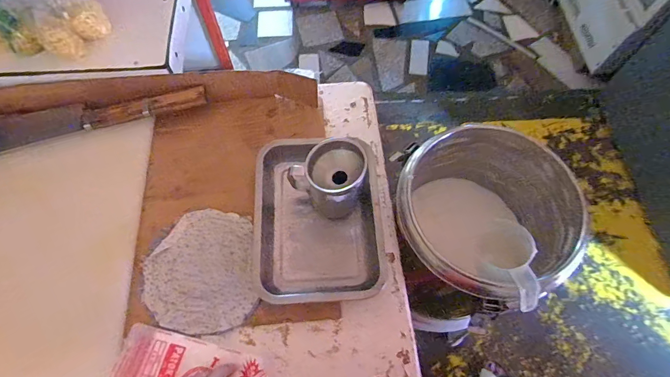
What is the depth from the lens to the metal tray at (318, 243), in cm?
55.5
